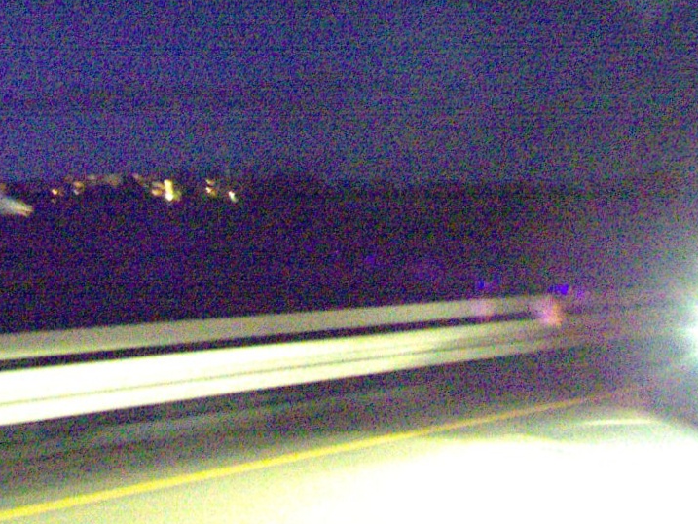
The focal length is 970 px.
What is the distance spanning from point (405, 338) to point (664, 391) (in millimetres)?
2842

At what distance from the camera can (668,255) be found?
68.2 m

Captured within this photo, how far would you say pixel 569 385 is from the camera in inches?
391

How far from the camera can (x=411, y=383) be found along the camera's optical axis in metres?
9.29

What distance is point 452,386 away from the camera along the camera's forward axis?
9685 mm

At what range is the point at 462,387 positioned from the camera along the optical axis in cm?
972

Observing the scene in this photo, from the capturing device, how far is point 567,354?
11266 millimetres

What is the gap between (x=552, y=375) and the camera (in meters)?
10.8

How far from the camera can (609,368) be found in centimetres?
1122

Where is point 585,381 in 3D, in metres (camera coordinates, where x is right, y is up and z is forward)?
(2.35, -1.15, 10.19)

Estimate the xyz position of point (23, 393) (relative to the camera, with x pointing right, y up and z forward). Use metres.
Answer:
(-16.92, -6.57, 48.82)

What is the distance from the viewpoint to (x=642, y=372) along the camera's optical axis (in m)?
10.9

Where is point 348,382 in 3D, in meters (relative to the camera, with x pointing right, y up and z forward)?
(-0.03, -1.13, 9.59)

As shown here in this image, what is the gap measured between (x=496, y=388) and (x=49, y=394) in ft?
136

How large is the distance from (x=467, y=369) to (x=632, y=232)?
67284mm
